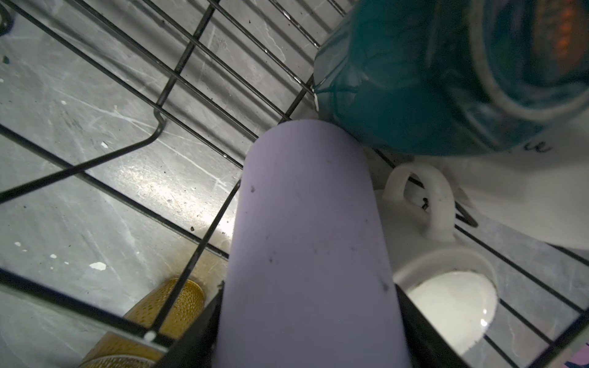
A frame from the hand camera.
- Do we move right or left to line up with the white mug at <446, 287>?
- right
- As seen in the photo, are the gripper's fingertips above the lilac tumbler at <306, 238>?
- no
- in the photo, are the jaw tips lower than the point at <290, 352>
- no
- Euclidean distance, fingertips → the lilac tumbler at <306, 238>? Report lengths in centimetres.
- 3.9 centimetres
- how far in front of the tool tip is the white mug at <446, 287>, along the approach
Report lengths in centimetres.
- 1.1 centimetres
